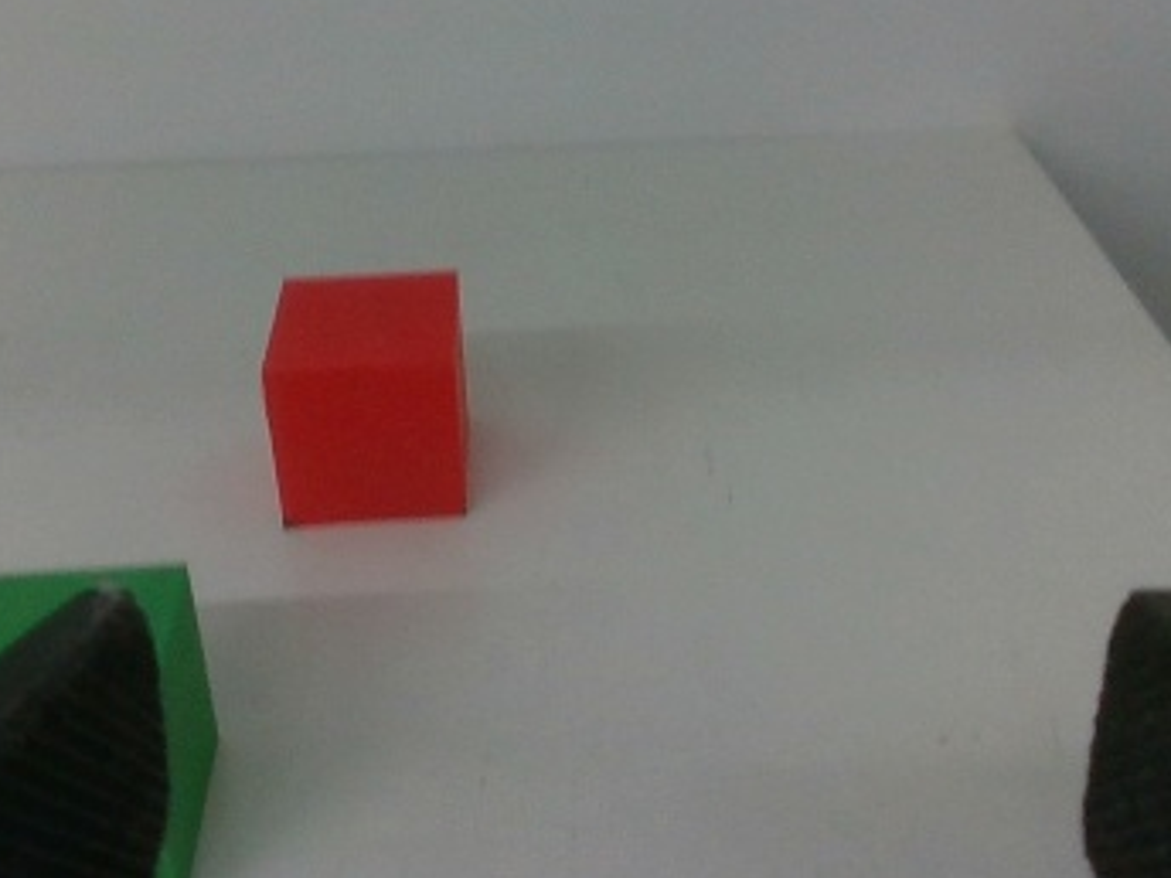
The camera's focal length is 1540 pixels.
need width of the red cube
5.1 centimetres

